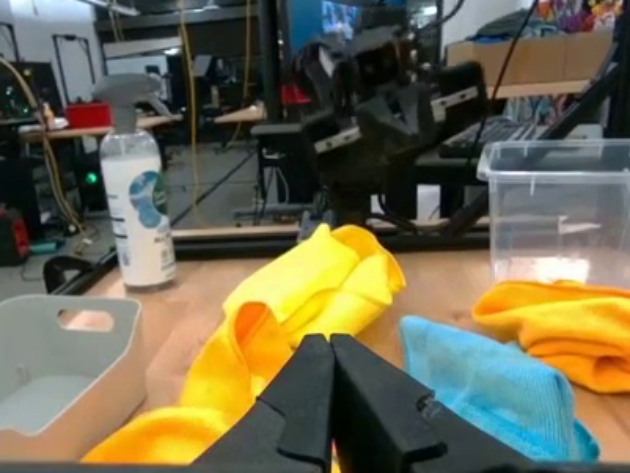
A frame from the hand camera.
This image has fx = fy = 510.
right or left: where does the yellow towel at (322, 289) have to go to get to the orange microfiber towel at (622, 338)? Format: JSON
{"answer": "right"}
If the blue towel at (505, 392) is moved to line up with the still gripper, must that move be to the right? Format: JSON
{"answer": false}
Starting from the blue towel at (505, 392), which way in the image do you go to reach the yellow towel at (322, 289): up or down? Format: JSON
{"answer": "up"}
